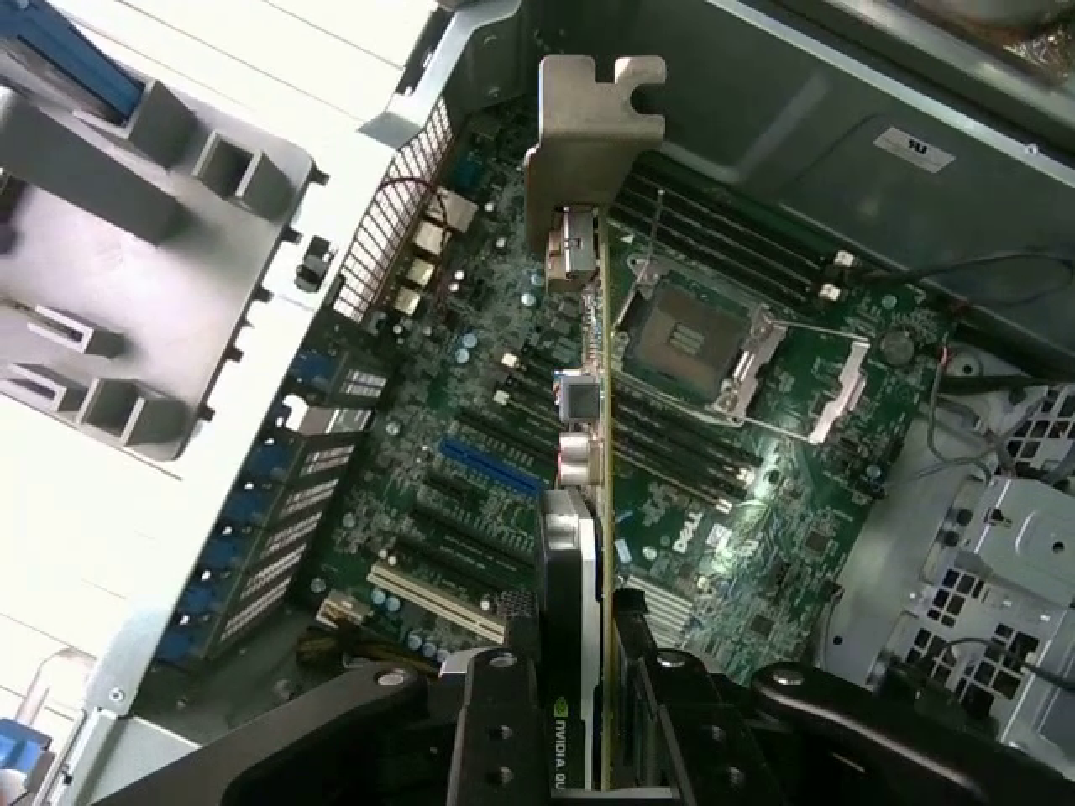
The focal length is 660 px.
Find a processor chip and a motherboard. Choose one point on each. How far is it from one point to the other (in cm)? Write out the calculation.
Processor chip: at (689, 340), depth ≈ 38.6 cm
Motherboard: at (770, 382), depth ≈ 38.8 cm
Difference in the image plane ≈ 5.4 cm
Depth difference = 38.8 - 38.6 = 0.2 cm
Straight-line distance = √(difference in the image plane² + depth difference²) = √(5.4² + 0.2²) = 5.4 cm
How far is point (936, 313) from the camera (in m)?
0.39
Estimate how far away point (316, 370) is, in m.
0.27
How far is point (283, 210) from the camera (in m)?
0.40
